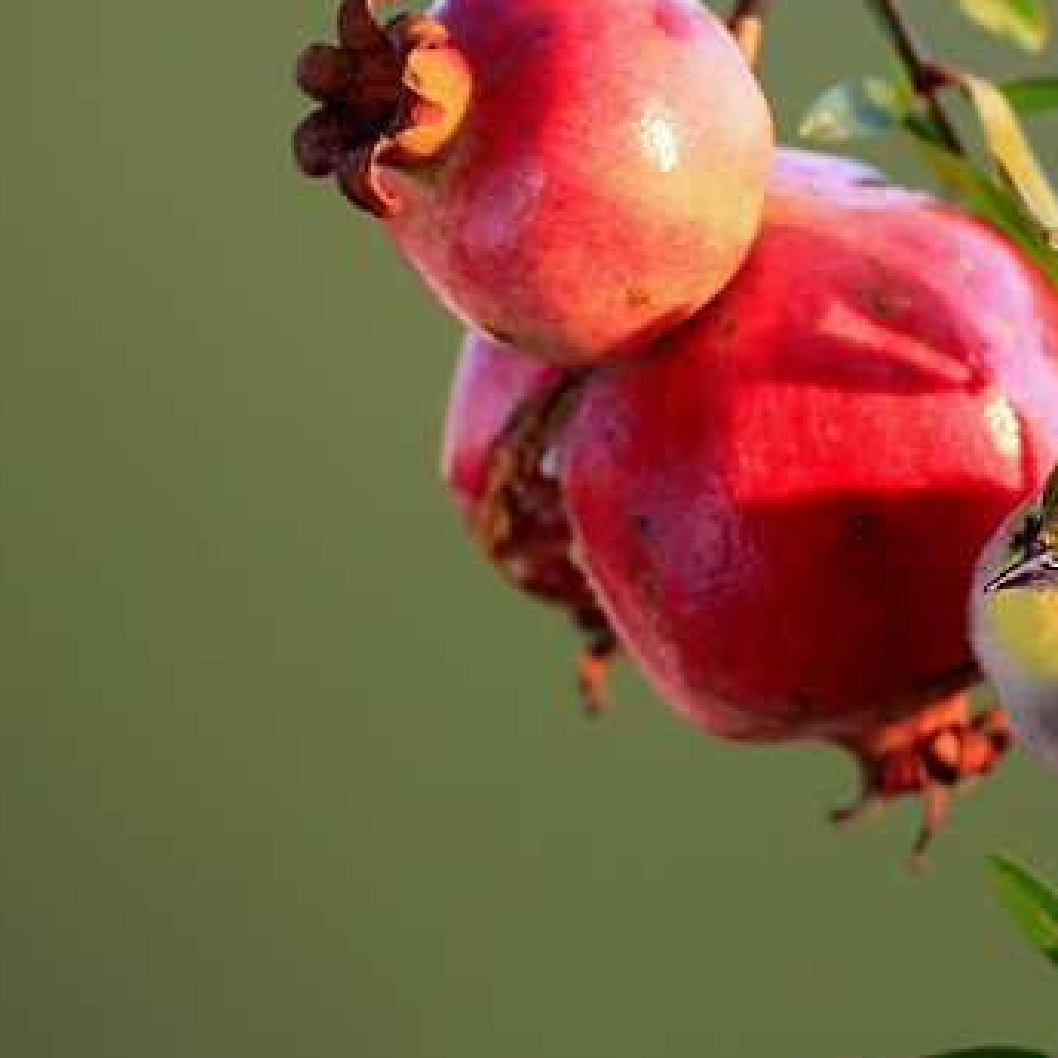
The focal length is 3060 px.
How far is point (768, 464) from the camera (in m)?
0.331
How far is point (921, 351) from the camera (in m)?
0.336
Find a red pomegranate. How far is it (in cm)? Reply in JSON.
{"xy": [829, 473], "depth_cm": 33.2}
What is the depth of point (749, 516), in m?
0.331
